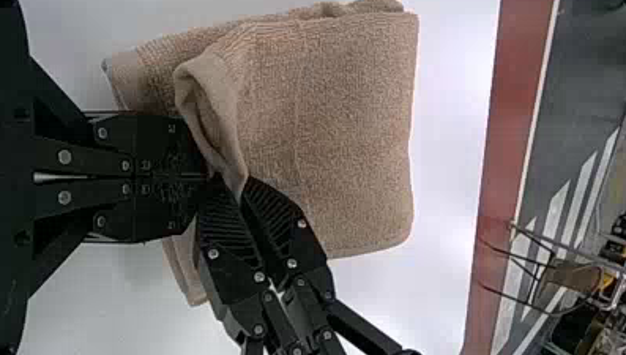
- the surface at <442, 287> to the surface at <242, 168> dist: 453 millimetres
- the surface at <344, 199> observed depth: 247 millimetres
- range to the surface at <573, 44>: 2732 millimetres
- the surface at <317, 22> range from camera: 197 millimetres
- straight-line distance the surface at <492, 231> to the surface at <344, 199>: 3165 millimetres
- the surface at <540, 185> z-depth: 3262 millimetres
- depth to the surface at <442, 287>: 530 millimetres
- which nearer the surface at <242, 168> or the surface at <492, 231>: The surface at <242, 168>
